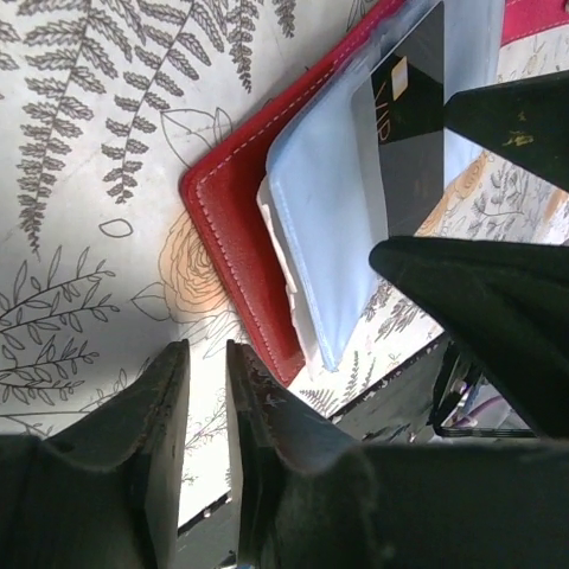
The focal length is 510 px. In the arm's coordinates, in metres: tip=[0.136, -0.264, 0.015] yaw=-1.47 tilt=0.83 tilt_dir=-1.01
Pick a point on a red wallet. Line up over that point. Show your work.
Red wallet: pixel (222, 180)
Going straight down, the gripper lands at: (189, 341)
Offset right in the image ≈ 0.008 m
Offset up in the image ≈ 0.049 m
Image right, in the arm's axes = (cos(yaw), sin(yaw)) = (cos(-1.47), sin(-1.47)) = (0.101, -0.995)
Image up, in the arm's axes = (-sin(yaw), cos(yaw)) = (0.995, 0.101)
Move = offset right · image right + offset up · image up = 0.008 · (0.101, -0.995) + 0.049 · (0.995, 0.101) = (0.050, -0.003) m
Goal = tip + move = (0.136, -0.264) + (0.050, -0.003) = (0.186, -0.267) m
Distance to move = √(0.050² + (-0.003)²) = 0.050 m
Already lined up (within 0.02 m)? 0.050 ≥ 0.02, so no
